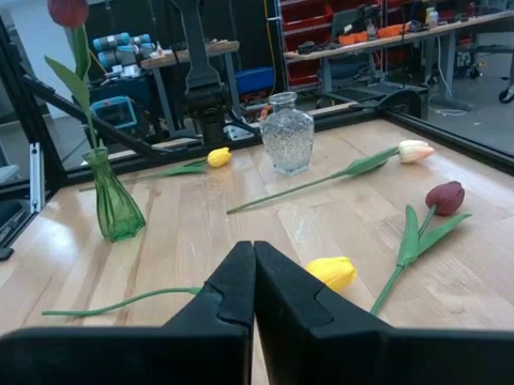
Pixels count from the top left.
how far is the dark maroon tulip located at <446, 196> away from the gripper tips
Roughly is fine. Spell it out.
Thirty-seven centimetres.

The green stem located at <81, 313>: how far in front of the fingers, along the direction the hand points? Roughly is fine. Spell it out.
Twenty centimetres.

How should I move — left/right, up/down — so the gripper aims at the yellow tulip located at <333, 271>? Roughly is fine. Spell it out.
Right nine centimetres, down eleven centimetres.

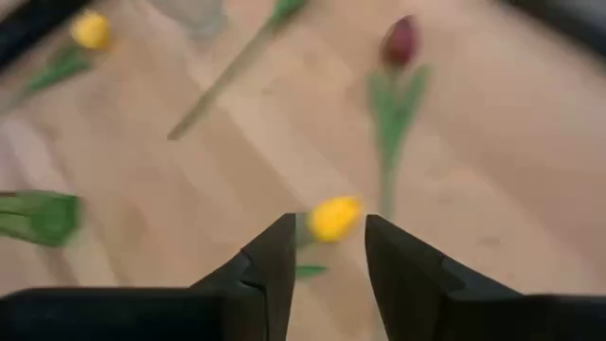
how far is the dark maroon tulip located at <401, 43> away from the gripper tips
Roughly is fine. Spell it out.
Twenty-six centimetres.

